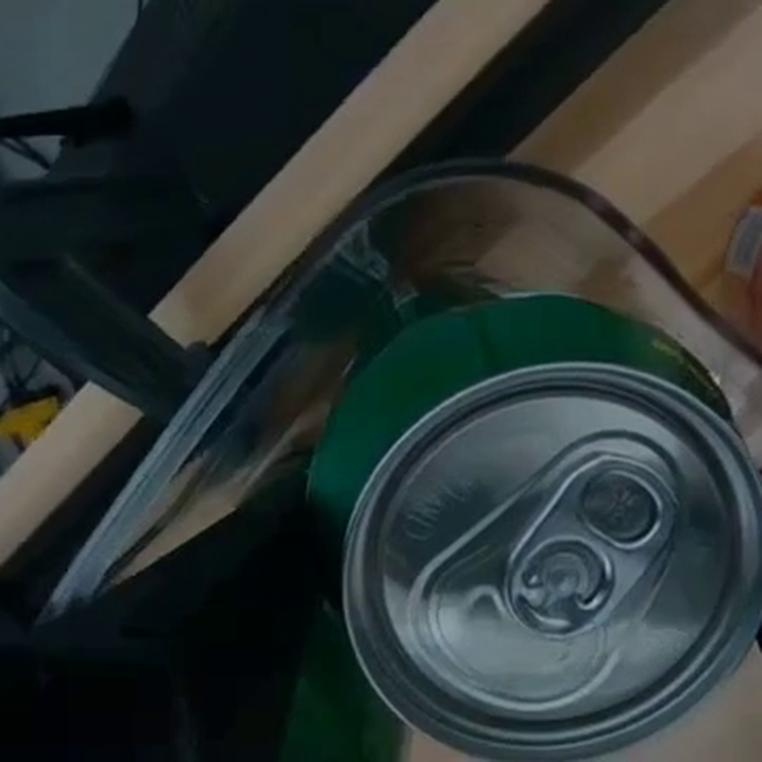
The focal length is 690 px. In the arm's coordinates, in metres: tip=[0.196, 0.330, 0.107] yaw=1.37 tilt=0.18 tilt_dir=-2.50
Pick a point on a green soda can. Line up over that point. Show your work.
Green soda can: at (551, 555)
Spot straight below the gripper: (508, 506)
Error right in the image ≈ 0.006 m
Error up in the image ≈ 0.003 m
Image right, in the arm's axes = (cos(yaw), sin(yaw)) = (cos(1.37), sin(1.37)) = (0.199, 0.980)
Image up, in the arm's axes = (-sin(yaw), cos(yaw)) = (-0.980, 0.199)
Move = error right × image right + error up × image up = 0.006 × (0.199, 0.980) + 0.003 × (-0.980, 0.199) = (-0.002, 0.006) m
New position = tip + move = (0.196, 0.330) + (-0.002, 0.006) = (0.194, 0.336) m
Distance to move = √((-0.002)² + 0.006²) = 0.006 m
Lined up before the move (within 0.02 m)? 0.006 < 0.02, so yes
